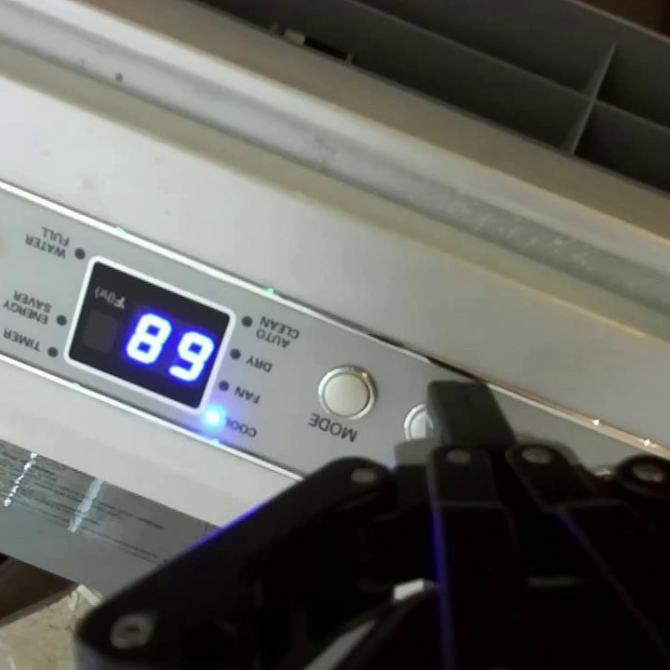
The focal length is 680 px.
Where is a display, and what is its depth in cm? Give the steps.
Pixel: (147, 328)
Endpoints: (77, 308), (216, 361)
Apparent size = sqrt((216 - 77)^2 + (361 - 308)^2) = 149 px
Actual size: about 4.1 cm
Depth = focal length * actual size / apparent size = 680 * 4.1 / 149 = 18.7 cm
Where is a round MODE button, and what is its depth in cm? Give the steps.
Pixel: (346, 384)
Endpoints: (319, 392), (374, 392)
Apparent size = 374 - 319 = 55 px
Actual size: about 1.5 cm
Depth = focal length * actual size / apparent size = 680 * 1.5 / 55 = 18.5 cm
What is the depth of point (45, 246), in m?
0.186
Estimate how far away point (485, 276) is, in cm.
17.8
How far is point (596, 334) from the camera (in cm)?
17.9
